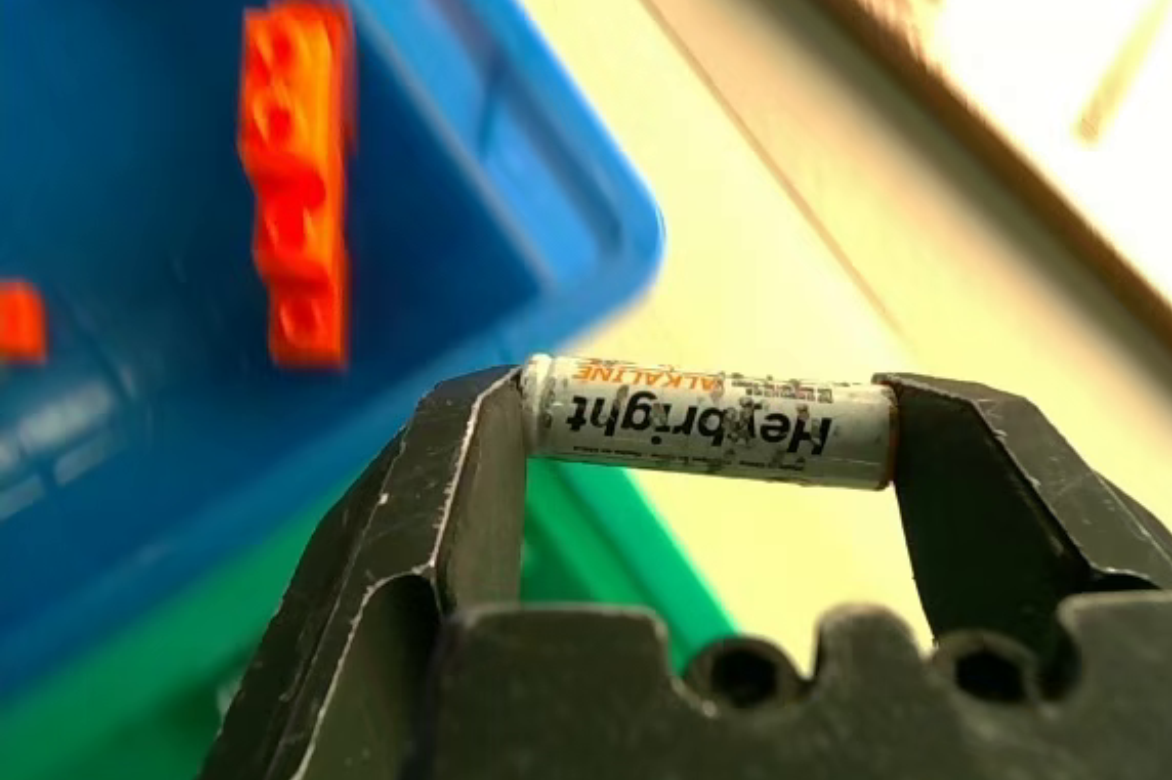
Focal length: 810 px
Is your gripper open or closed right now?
Partly open, gripping an object
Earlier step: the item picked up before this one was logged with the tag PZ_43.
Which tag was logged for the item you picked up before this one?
PZ_43
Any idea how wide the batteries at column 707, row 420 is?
~1.3 centimetres
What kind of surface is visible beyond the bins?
It is a smooth, pale yellowish surface that looks like a tabletop.
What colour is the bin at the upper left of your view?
The bin at the upper left is blue.
